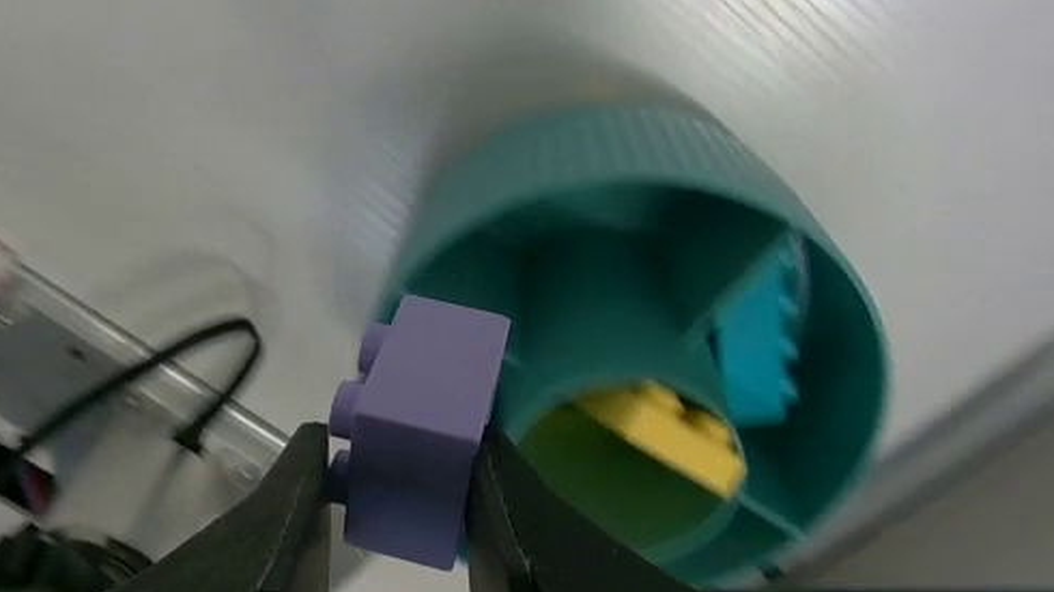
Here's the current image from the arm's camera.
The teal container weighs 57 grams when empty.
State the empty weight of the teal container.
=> The teal container weighs 57 grams when empty.
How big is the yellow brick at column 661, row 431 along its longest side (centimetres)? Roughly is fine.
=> 4
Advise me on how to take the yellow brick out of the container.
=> Reach in from above and pinch its sides.
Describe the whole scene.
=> A gripper with dark fingers holds a purple toy brick beside a round teal container with dividers. Inside the container are a yellow brick and a blue one, in separate compartments. The container sits on a pale, shiny surface, with a black cable and a metal rail off to the left.
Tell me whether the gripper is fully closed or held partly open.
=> Partly open, around a brick.
